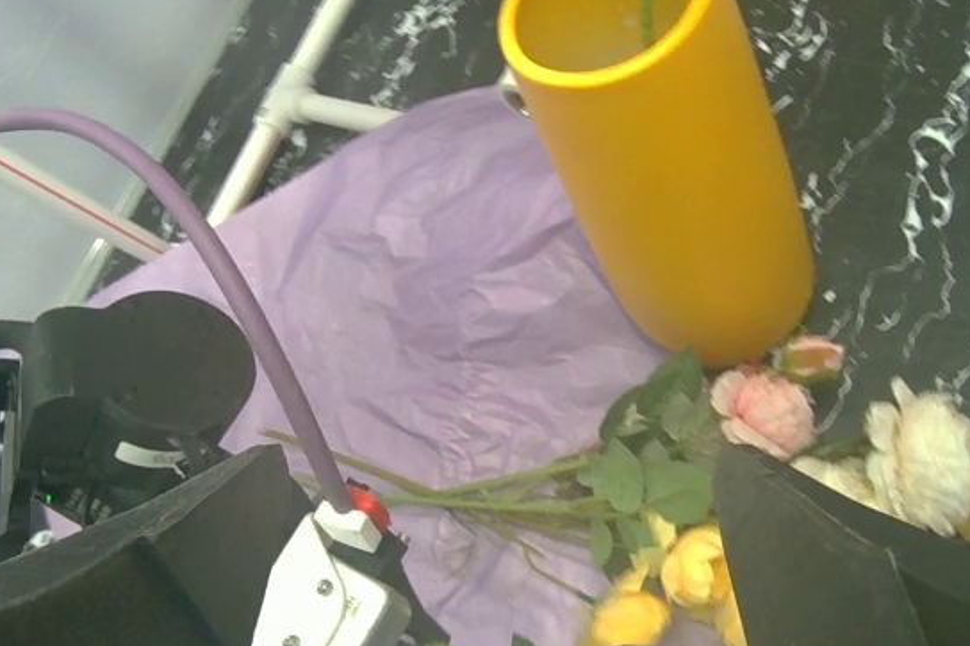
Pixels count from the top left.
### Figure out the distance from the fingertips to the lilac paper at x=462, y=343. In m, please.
0.418 m

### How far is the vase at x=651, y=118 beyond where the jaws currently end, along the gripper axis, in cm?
17.9 cm

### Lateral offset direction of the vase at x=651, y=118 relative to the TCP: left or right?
Right

